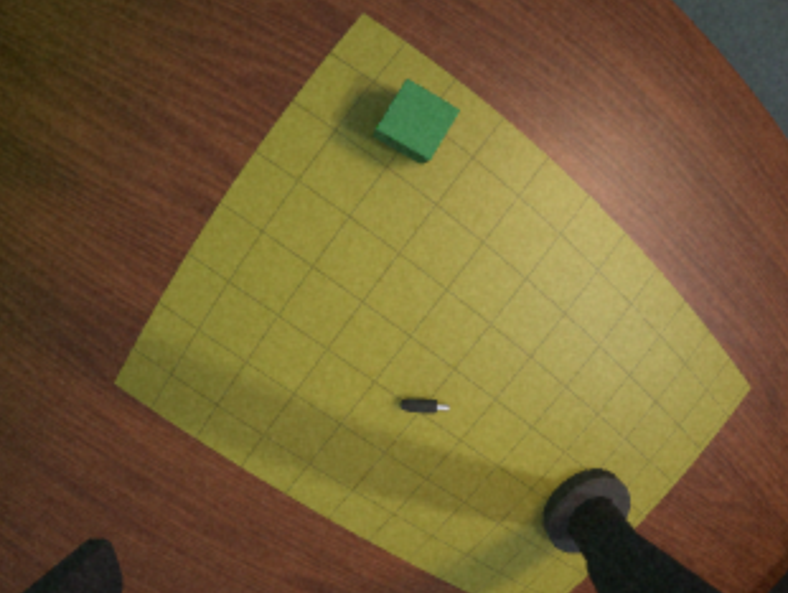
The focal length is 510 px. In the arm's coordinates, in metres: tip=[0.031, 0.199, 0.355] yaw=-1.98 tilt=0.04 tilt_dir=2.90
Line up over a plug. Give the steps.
Plug: at (423, 405)
Where the gripper would land: (343, 288)
Gap right in the picture ≈ 0.059 m
Gap up in the picture ≈ -0.093 m
Picture right, in the arm's axes = (cos(yaw), sin(yaw)) = (cos(-1.98), sin(-1.98)) = (-0.398, -0.917)
Picture up, in the arm's axes = (-sin(yaw), cos(yaw)) = (0.917, -0.398)
Move = gap right × picture right + gap up × picture up = 0.059 × (-0.398, -0.917) + (-0.093) × (0.917, -0.398) = (-0.109, -0.017) m
New position = tip + move = (0.031, 0.199) + (-0.109, -0.017) = (-0.078, 0.182) m
Distance to move = √((-0.109)² + (-0.017)²) = 0.110 m
Lined up already (within 0.02 m)? 0.110 ≥ 0.02, so no
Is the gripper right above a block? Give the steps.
Block: at (415, 123)
Where the gripper would land: (343, 288)
Gap right in the picture ≈ 0.050 m
Gap up in the picture ≈ 0.116 m
Picture right, in the arm's axes = (cos(yaw), sin(yaw)) = (cos(-1.98), sin(-1.98)) = (-0.398, -0.917)
Picture up, in the arm's axes = (-sin(yaw), cos(yaw)) = (0.917, -0.398)
Move = gap right × picture right + gap up × picture up = 0.050 × (-0.398, -0.917) + 0.116 × (0.917, -0.398) = (0.086, -0.092) m
New position = tip + move = (0.031, 0.199) + (0.086, -0.092) = (0.117, 0.107) m
Distance to move = √(0.086² + (-0.092)²) = 0.126 m
Lined up (within 0.02 m)? 0.126 ≥ 0.02, so no
